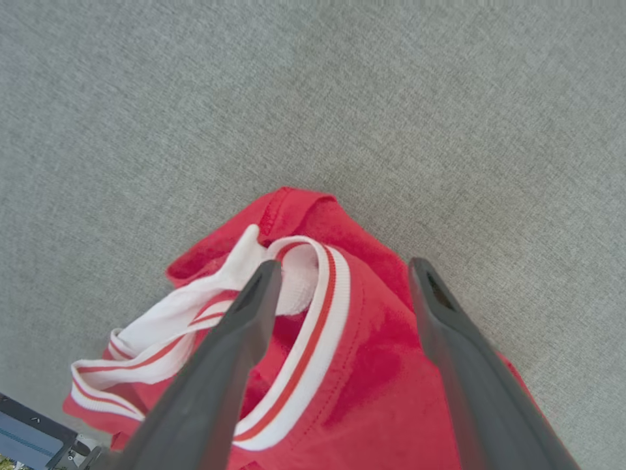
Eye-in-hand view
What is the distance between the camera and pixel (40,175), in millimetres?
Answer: 168 millimetres or so.
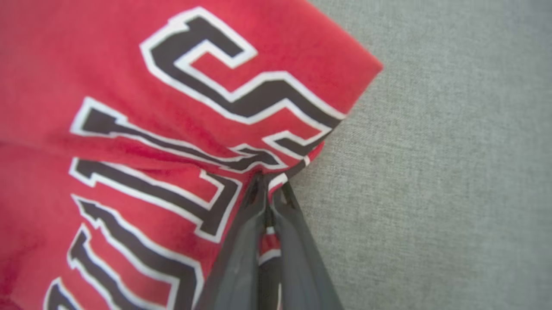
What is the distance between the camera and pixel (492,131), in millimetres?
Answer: 107 millimetres or so.
